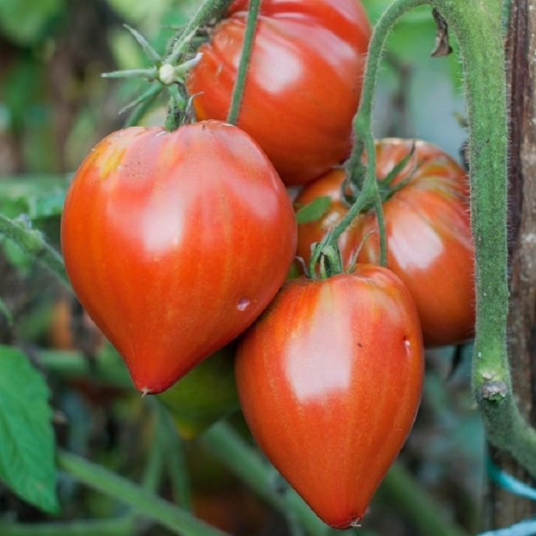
the heart-shaped tomato at 175,242 est. width: 7.5 centimetres
object width the green leaf at 313,210: 0.7 centimetres
the green leaf at 313,210 range from camera: 51.7 centimetres
